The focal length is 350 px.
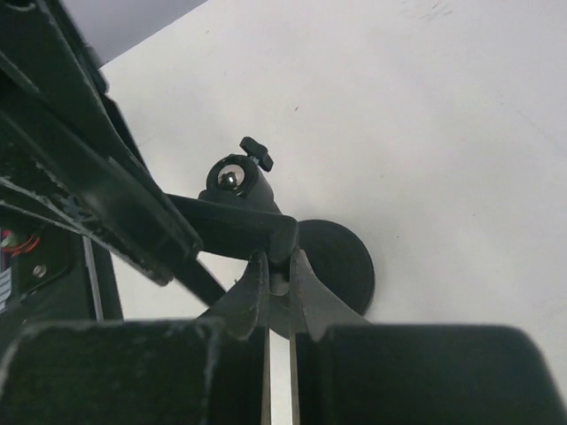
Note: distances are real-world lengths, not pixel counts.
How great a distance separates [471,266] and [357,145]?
0.159 m

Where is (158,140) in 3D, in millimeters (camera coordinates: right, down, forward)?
(-165, -100, 450)

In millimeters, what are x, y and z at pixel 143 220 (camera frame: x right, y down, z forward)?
(-41, 1, 100)

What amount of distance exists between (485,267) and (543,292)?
0.042 m

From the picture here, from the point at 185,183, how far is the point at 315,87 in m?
0.191

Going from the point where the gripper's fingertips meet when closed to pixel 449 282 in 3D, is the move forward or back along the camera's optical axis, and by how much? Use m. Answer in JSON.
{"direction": "forward", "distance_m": 0.134}

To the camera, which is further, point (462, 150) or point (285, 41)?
point (285, 41)

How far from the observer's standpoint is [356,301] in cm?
29.1

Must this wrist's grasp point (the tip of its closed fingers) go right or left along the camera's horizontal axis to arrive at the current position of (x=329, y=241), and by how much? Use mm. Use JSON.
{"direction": "right", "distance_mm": 42}

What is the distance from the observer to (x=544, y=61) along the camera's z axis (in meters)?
0.335

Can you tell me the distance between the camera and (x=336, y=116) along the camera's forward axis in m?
0.382

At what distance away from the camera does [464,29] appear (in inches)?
14.86

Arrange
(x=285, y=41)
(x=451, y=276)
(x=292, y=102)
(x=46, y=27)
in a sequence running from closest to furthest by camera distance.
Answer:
(x=46, y=27) < (x=451, y=276) < (x=292, y=102) < (x=285, y=41)

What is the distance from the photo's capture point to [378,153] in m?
0.349

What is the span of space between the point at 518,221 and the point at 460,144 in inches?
3.48

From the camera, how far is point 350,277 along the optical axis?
0.983ft

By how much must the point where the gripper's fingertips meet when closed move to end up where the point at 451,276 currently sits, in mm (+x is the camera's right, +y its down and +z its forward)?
(140, 32, 135)

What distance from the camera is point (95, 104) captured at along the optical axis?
9.2 cm

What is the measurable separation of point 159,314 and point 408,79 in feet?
1.189

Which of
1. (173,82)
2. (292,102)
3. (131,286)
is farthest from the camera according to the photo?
(173,82)

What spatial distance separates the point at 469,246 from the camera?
0.951 feet

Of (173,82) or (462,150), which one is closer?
(462,150)

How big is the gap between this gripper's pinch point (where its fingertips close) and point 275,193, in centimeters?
22.0

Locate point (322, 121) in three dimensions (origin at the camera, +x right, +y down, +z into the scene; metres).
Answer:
(0.042, -0.106, 0.385)

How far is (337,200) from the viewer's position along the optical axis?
342 mm

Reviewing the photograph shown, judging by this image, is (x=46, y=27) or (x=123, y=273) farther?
(x=123, y=273)

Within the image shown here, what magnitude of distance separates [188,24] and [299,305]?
1.863 feet
